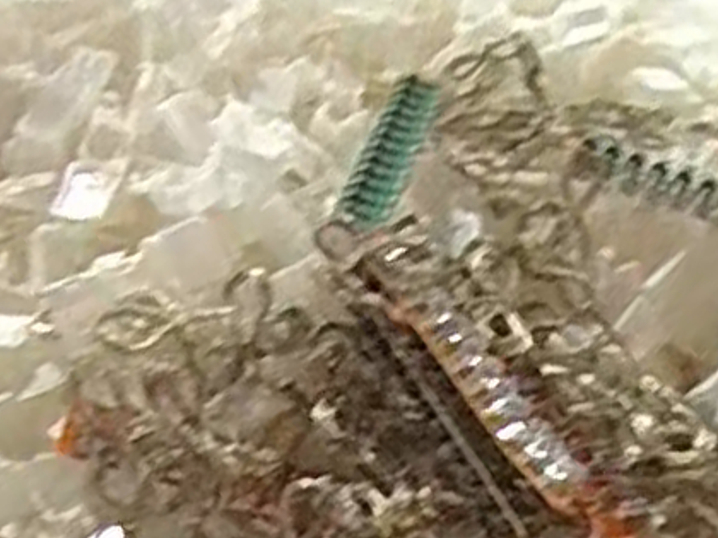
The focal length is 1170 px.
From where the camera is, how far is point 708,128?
0.489 meters

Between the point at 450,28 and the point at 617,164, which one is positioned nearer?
the point at 617,164

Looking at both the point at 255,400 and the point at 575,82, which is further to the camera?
the point at 575,82

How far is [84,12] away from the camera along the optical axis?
1.682 ft

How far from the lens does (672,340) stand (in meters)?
0.453

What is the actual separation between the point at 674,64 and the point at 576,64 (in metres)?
0.048

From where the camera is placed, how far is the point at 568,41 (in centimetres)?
55.1

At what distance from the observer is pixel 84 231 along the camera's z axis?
45.8 cm

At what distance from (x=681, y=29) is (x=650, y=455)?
276 mm

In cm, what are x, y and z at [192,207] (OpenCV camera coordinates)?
(-6.3, -2.3, 44.7)

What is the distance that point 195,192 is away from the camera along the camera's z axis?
44.9 centimetres

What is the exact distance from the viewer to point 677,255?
0.454m

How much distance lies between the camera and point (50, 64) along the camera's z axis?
0.504 m

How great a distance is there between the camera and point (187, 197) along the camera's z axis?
1.461 feet

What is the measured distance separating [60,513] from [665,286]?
0.238 m

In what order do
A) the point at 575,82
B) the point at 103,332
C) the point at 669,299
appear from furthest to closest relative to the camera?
1. the point at 575,82
2. the point at 669,299
3. the point at 103,332

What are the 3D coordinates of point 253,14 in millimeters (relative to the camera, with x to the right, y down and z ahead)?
(-48, -116, 543)

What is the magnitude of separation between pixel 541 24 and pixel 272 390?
9.94 inches

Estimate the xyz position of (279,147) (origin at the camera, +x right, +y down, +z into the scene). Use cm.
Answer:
(-3.3, -5.0, 48.7)

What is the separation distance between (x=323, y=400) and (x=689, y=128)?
0.204 meters

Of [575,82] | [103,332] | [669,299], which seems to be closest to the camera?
[103,332]

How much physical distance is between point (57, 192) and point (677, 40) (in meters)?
0.313
